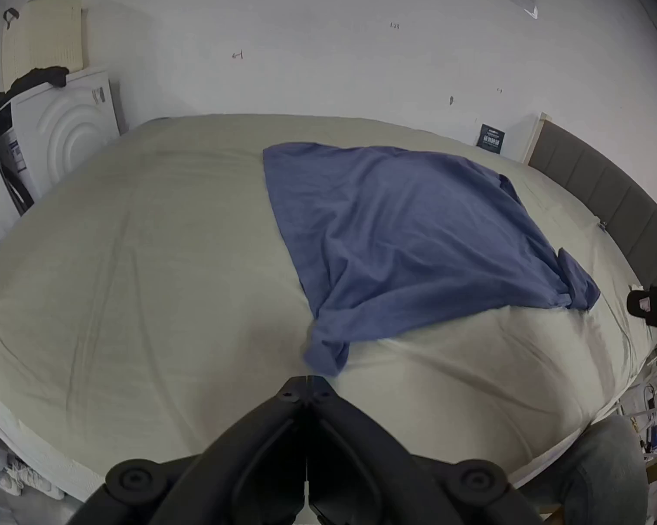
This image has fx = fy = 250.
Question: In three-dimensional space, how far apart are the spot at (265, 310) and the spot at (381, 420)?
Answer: Close to 145 millimeters.

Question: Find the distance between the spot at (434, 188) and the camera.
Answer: I'd say 476 millimeters.

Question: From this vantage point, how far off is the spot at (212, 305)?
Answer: About 223 millimeters from the camera.

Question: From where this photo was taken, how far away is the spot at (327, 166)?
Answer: Depth: 474 millimeters.

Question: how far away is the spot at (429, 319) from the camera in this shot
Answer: About 243 millimeters.

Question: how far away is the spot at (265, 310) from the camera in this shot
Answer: It's 229 millimeters away.

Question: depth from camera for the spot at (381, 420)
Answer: 168 millimeters.

